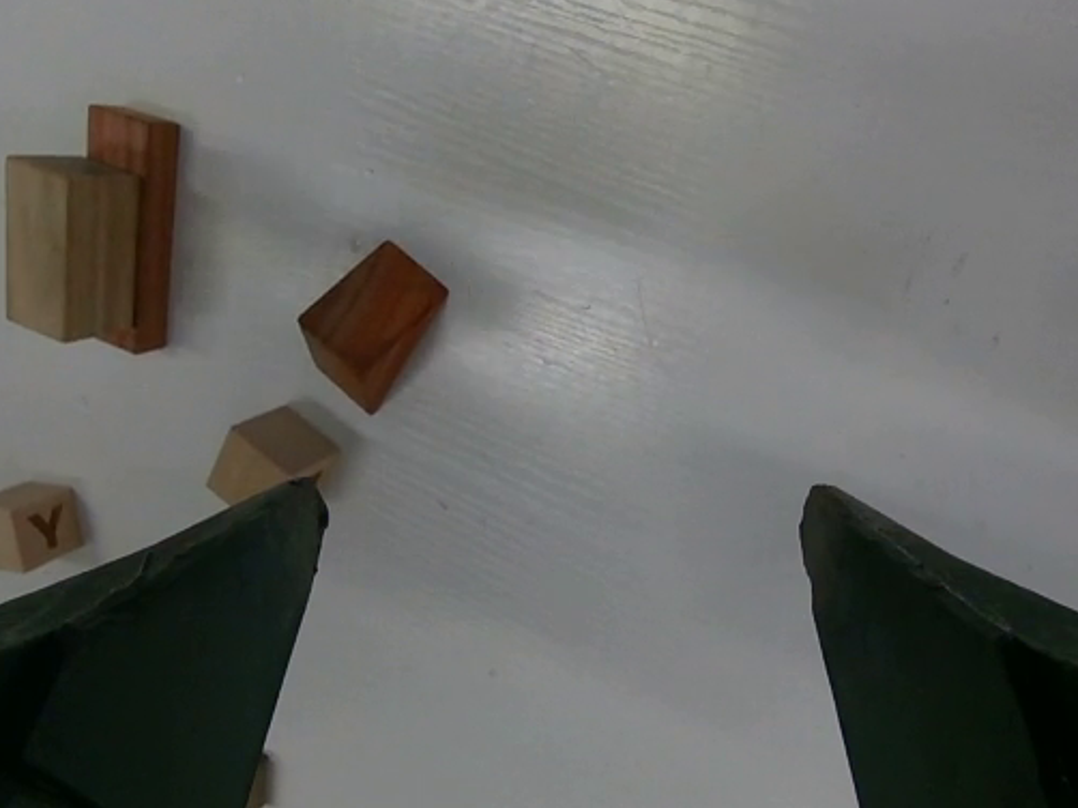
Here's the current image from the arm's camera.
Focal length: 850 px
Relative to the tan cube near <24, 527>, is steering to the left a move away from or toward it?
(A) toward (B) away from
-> (A) toward
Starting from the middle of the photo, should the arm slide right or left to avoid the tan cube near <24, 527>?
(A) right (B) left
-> (A) right
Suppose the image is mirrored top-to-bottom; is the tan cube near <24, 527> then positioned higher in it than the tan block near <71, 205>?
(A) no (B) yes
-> (B) yes
